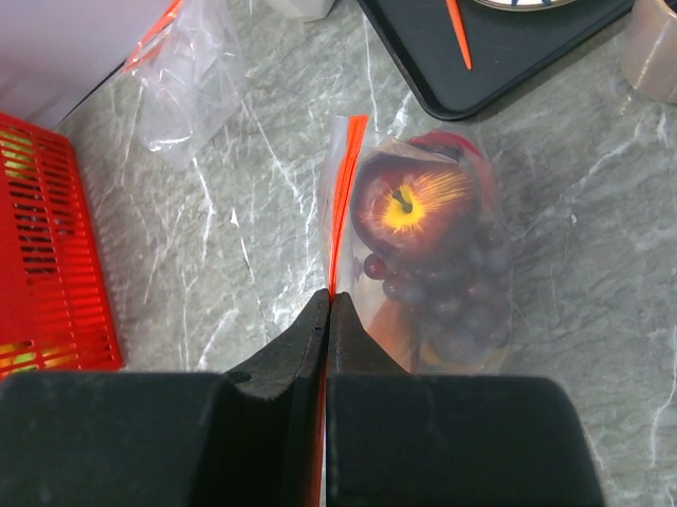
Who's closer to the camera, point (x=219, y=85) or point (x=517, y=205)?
point (x=517, y=205)
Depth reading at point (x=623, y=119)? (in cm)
approx. 33.2 cm
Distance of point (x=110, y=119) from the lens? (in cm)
approx. 62.1 cm
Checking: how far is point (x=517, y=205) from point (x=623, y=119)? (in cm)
approx. 10.4 cm
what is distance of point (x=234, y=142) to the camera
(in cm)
approx. 51.2 cm
